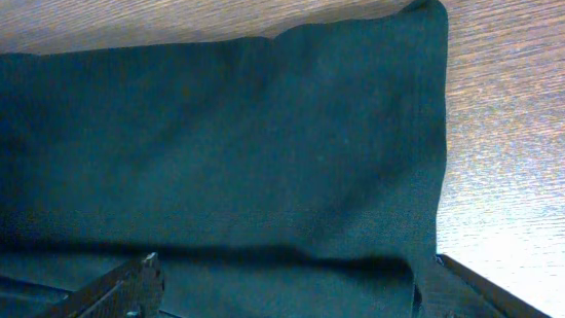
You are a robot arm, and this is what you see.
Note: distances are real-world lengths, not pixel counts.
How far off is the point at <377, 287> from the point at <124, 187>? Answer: 7.6 inches
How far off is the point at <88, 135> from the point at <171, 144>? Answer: 2.8 inches
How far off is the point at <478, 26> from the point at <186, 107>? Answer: 7.8 inches
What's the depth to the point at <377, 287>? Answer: 8.0 inches
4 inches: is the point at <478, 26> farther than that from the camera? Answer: yes
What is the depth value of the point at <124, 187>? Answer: 10.1 inches
